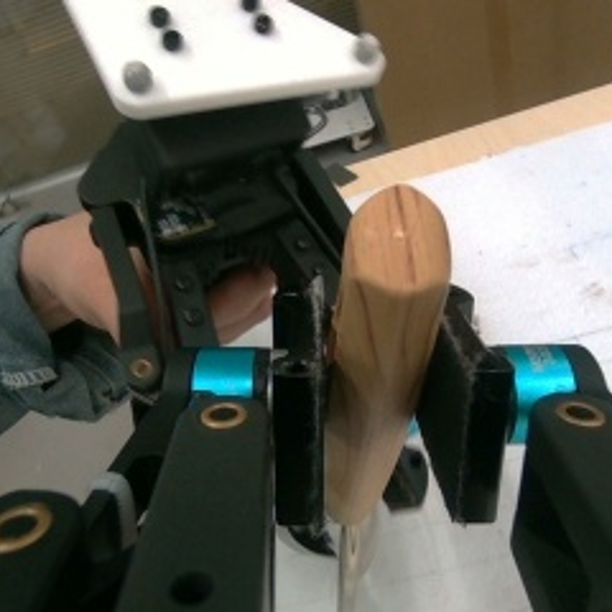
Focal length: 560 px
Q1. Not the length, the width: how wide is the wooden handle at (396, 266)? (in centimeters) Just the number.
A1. 1.5

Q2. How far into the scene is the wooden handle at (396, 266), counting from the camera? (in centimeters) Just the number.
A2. 7.8

